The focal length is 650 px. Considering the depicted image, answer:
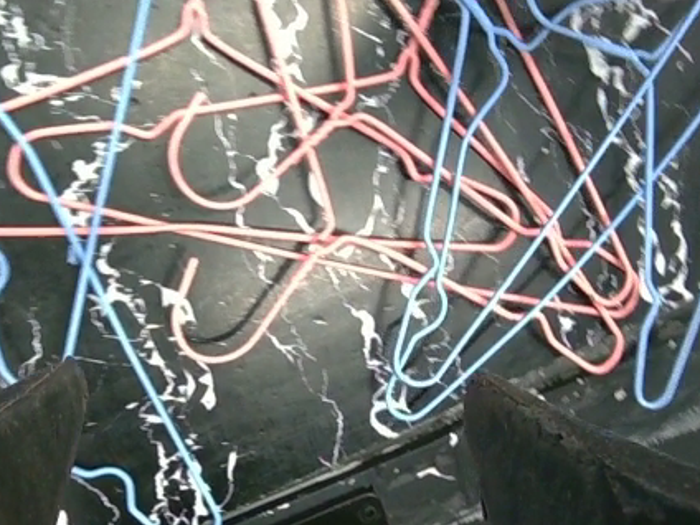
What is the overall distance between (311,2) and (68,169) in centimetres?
15.9

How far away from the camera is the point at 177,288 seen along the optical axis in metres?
0.360

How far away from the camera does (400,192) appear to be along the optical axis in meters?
0.394

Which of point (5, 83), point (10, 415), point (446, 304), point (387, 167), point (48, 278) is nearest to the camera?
point (10, 415)

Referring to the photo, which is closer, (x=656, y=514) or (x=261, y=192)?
(x=656, y=514)

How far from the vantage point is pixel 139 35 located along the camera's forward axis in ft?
1.090

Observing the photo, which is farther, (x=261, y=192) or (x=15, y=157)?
(x=261, y=192)

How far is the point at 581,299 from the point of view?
0.448m

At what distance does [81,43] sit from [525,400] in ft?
0.981

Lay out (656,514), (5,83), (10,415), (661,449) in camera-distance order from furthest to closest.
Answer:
1. (661,449)
2. (5,83)
3. (10,415)
4. (656,514)

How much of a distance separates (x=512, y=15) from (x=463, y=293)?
0.167 meters

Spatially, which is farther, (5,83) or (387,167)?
(387,167)

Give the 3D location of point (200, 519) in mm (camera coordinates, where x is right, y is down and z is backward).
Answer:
(-92, 159, -385)

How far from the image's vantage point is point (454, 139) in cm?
40.0

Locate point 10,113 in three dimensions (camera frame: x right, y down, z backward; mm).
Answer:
(-173, -77, -317)

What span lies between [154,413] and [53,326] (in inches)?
3.03

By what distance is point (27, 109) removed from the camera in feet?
1.050

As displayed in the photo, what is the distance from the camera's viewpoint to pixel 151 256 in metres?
0.352

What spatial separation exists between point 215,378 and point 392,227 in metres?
0.139

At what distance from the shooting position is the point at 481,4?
0.391 meters

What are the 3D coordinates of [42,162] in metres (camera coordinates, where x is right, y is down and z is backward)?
(-0.161, -0.053, -0.326)

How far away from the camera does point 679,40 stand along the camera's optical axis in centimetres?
44.0

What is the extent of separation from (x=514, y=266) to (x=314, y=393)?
151 mm
